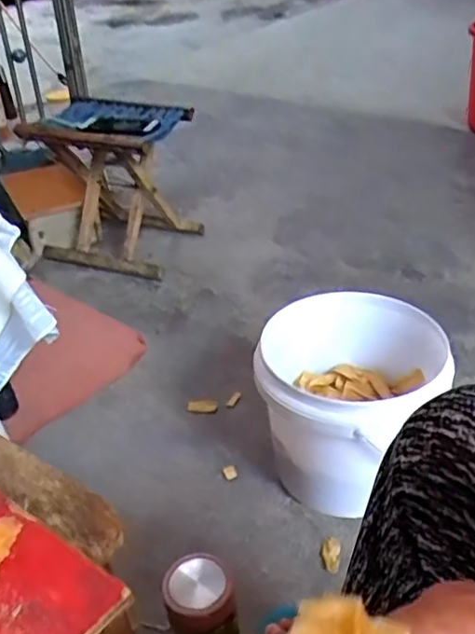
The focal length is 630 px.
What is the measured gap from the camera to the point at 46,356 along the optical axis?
1.35 m

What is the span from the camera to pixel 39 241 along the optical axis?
1459mm

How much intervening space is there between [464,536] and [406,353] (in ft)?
1.94

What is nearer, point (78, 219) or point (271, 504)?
point (271, 504)

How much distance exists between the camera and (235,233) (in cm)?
151.6

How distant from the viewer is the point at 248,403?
1.05m

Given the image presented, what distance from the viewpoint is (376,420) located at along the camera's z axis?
722 millimetres

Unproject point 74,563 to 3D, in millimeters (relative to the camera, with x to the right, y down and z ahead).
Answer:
(-83, 125, 314)

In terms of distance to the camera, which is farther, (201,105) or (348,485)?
(201,105)

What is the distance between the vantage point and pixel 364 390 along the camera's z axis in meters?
0.92

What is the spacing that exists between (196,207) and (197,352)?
1.770 ft

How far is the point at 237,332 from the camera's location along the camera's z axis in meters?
1.22

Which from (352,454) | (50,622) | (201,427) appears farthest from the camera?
(201,427)

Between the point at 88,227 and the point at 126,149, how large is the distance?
286mm

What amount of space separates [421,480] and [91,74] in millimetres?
2363

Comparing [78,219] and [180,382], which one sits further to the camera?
[78,219]

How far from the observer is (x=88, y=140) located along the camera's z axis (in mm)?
1293

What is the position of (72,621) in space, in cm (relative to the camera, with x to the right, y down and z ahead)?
(-7.7, 14.2, 28.7)

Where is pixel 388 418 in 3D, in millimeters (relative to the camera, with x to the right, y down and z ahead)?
(176, 117, 721)

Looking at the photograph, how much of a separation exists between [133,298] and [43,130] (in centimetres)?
37.4

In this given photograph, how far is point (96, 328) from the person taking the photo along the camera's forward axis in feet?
4.34

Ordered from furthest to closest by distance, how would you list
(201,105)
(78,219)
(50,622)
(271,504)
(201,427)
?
(201,105)
(78,219)
(201,427)
(271,504)
(50,622)

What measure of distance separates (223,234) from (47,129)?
0.44 m
